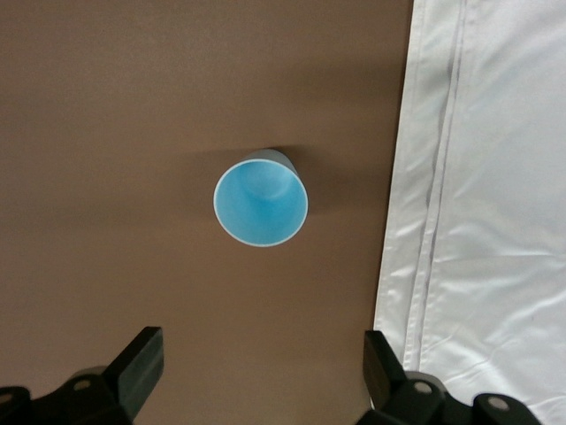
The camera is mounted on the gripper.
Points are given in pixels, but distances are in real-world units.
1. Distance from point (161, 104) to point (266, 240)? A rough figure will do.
Roughly 0.17 m
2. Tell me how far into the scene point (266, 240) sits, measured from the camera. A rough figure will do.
Roughly 0.30 m
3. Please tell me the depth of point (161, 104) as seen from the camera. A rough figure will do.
Roughly 0.33 m
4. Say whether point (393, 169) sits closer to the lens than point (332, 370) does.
Yes
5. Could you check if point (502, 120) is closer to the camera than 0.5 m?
Yes
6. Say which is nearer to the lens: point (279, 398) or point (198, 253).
Point (198, 253)
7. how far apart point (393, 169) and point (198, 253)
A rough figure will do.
Roughly 0.23 m
